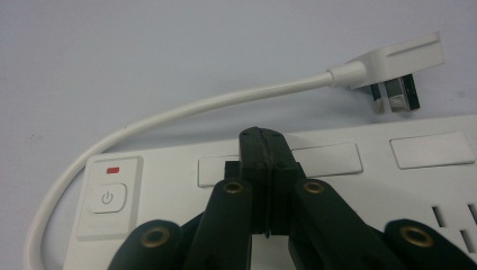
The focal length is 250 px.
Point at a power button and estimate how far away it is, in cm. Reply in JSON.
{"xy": [108, 196], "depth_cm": 11.6}
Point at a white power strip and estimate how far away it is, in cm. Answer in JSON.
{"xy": [398, 167], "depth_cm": 10.4}
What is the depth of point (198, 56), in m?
0.182
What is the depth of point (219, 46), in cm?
18.2
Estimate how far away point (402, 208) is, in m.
0.097
